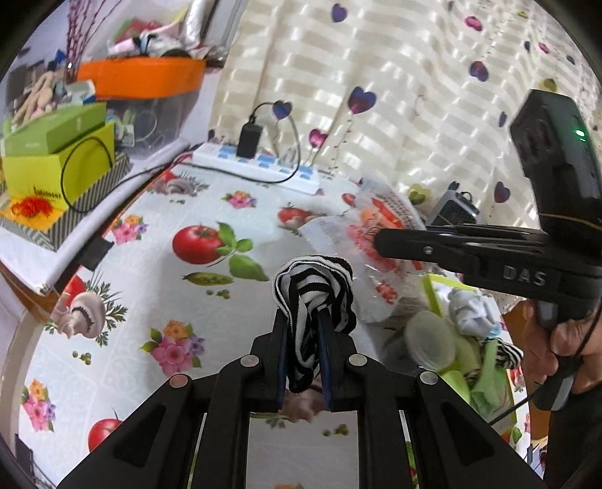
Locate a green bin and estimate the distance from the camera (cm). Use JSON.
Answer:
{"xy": [485, 361], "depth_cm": 19.2}

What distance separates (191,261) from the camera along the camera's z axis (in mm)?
246

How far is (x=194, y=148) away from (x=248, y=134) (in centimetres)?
20.6

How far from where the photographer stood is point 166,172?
354 millimetres

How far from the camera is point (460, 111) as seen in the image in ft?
1.293

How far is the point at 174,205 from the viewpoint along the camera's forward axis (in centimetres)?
30.0

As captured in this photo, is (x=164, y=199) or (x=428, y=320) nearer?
(x=428, y=320)

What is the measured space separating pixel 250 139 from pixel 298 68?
0.193 metres

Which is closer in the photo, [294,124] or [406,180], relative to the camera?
[294,124]

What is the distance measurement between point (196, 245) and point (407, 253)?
0.773 ft

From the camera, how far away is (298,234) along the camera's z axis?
1.127 ft

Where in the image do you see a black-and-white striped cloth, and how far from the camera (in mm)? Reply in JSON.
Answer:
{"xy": [312, 285], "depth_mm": 112}

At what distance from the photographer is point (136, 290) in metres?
0.196

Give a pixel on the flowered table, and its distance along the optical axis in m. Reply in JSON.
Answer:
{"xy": [157, 285], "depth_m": 0.210}

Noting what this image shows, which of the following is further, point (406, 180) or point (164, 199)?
point (406, 180)

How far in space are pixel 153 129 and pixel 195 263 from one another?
0.349 meters

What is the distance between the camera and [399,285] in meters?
0.141

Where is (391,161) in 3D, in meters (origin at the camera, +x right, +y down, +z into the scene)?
(0.226, -0.232, 0.508)

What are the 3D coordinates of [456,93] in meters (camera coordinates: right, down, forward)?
(0.391, -0.405, 0.369)

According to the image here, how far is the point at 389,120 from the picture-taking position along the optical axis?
42.3 cm
